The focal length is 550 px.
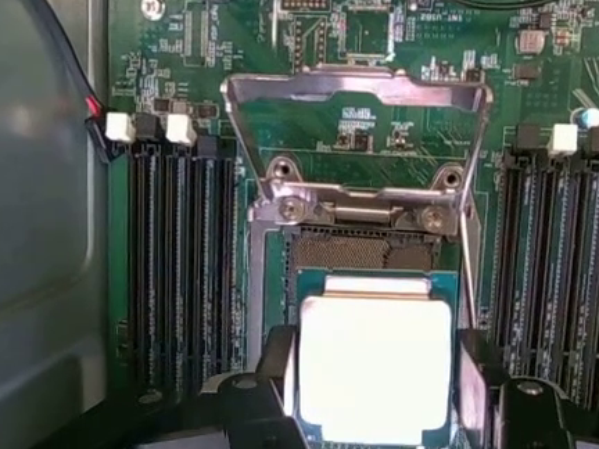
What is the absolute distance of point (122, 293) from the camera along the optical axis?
0.205 m

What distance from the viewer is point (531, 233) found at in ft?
0.566

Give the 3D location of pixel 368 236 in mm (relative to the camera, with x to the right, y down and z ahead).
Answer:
(23, 4, 180)

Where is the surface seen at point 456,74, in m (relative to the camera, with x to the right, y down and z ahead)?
(0.051, -0.049, 0.171)

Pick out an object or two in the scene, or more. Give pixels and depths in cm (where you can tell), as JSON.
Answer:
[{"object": "silver hinged load plate", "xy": [362, 115], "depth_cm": 17.9}, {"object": "square socket", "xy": [368, 251], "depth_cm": 18.1}, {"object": "black cables", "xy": [488, 2]}, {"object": "cpu", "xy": [373, 358], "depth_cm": 14.4}]

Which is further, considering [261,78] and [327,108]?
[327,108]

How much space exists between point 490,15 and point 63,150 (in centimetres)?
14.3

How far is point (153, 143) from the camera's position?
17.8 cm

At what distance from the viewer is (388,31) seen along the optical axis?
0.173m

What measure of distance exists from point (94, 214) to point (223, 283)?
5.1 cm

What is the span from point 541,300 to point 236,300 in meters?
0.103

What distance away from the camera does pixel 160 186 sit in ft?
0.625

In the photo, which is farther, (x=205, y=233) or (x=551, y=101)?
(x=205, y=233)

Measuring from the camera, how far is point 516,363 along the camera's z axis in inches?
7.08

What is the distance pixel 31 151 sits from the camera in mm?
163

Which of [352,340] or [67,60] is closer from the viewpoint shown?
[352,340]

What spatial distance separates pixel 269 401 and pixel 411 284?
2.36 inches

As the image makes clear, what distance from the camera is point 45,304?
17.6 cm
